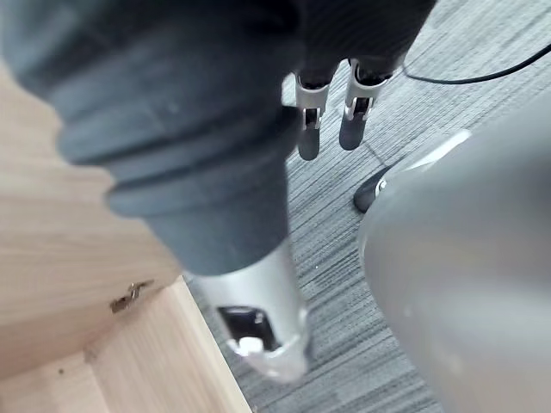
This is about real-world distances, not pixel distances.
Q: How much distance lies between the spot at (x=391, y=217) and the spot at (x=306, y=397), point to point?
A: 58.9 centimetres
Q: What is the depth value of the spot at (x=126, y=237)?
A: 42.4 centimetres
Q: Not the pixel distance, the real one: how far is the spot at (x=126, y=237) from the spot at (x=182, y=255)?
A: 41.6 centimetres
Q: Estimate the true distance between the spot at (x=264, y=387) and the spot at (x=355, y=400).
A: 20.8 centimetres
